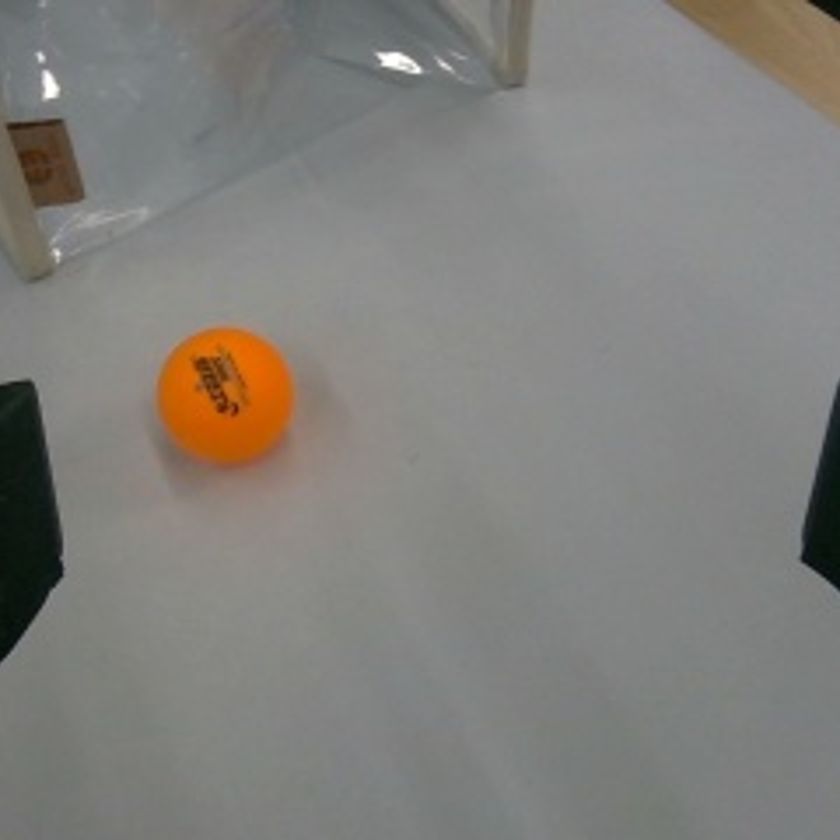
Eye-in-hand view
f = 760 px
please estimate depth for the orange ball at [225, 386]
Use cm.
roughly 20.9cm
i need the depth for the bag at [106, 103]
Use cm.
roughly 32.7cm
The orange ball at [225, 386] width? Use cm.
roughly 3.7cm
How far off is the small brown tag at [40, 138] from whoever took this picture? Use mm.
roughly 239mm
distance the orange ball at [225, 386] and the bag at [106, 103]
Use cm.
roughly 19.0cm
